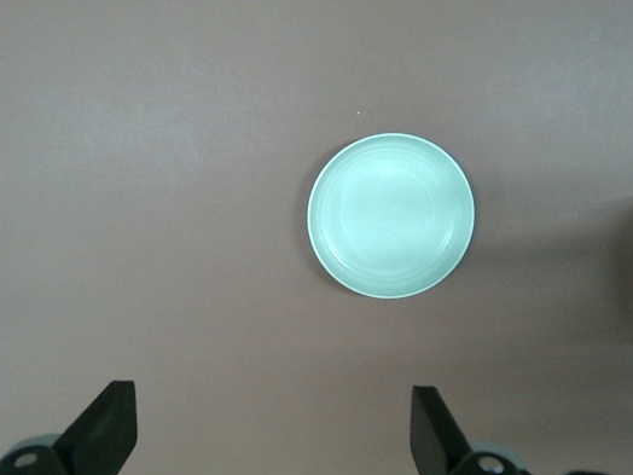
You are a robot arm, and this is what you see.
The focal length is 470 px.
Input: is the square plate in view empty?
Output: It's empty, but the plate is round, not square.
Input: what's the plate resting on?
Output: The plate is resting on a plain, flat greyish surface.
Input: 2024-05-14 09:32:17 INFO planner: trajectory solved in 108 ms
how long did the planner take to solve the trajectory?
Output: 108 ms
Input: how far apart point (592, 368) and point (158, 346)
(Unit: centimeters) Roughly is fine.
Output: ~52 cm
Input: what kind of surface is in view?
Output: plain, smooth grey-beige surface
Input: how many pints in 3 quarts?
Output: 6 pints
